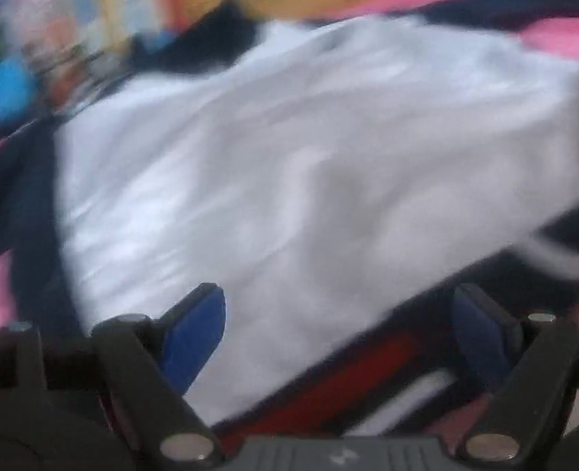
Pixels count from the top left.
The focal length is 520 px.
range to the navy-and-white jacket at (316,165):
0.314 m.
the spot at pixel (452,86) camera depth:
0.377 m.
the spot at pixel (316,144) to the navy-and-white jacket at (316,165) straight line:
0.028 m.
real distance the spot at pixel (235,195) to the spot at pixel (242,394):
0.149 m.
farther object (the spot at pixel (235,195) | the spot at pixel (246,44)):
The spot at pixel (246,44).
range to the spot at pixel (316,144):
0.336 m.
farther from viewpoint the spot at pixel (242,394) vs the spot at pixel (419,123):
The spot at pixel (419,123).
